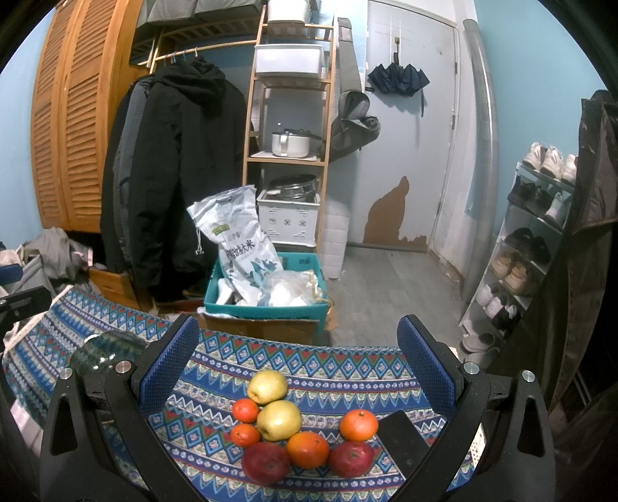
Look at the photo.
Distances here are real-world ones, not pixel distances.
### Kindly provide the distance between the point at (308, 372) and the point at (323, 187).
59.9 cm

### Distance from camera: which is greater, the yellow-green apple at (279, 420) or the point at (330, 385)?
The point at (330, 385)

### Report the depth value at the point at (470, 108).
110.3 cm

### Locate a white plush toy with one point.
Not found

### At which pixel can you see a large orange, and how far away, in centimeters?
(307, 449), 25.3 cm

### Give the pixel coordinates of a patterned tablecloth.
(348, 371)

